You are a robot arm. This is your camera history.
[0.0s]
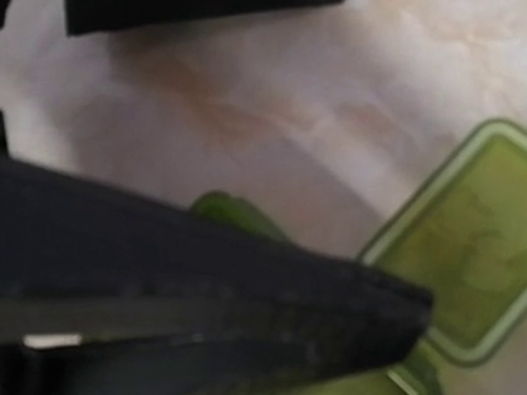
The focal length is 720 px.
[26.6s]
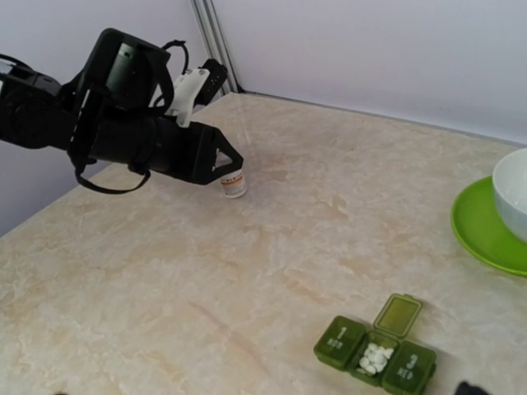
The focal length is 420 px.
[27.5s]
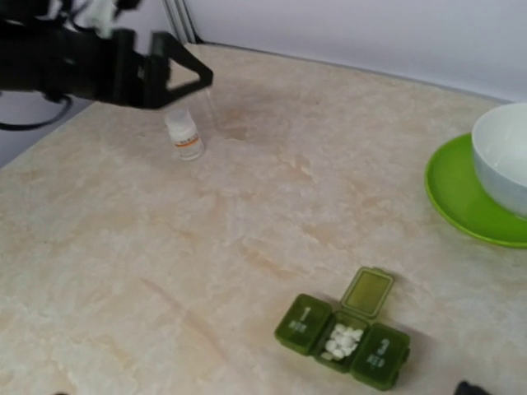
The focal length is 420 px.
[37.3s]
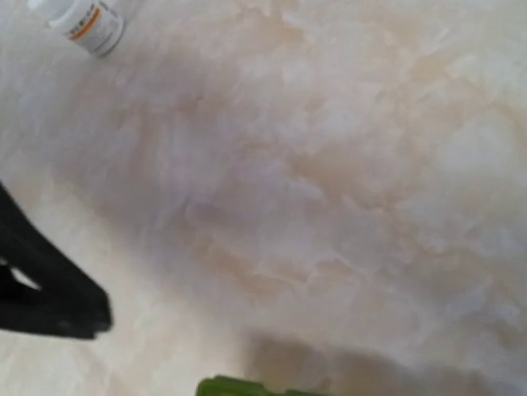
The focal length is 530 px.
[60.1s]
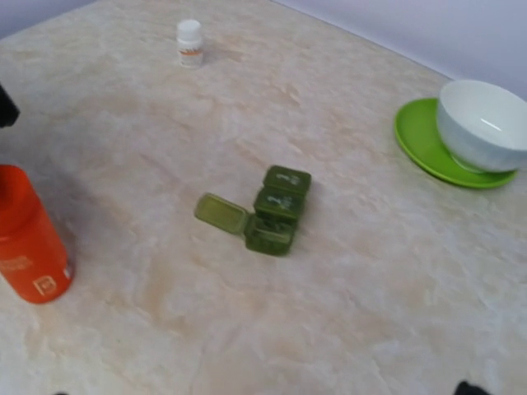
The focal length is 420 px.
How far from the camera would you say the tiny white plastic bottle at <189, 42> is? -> 51.1 centimetres
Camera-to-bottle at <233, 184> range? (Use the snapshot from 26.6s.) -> 53.9 centimetres
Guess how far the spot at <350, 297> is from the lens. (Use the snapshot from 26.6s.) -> 37.6 centimetres
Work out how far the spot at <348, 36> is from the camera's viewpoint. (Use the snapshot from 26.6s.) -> 63.7 centimetres
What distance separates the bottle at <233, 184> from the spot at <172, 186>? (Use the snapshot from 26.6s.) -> 12.8 centimetres
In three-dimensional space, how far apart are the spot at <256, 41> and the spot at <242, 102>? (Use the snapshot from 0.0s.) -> 1.7 centimetres
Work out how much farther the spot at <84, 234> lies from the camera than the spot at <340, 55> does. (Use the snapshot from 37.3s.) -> 5.3 centimetres
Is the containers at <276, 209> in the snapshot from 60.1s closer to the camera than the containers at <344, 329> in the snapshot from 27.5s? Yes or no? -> No
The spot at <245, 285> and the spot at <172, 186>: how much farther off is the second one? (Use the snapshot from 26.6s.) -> 20.1 centimetres
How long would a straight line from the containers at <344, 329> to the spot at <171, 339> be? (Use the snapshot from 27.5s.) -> 13.9 centimetres
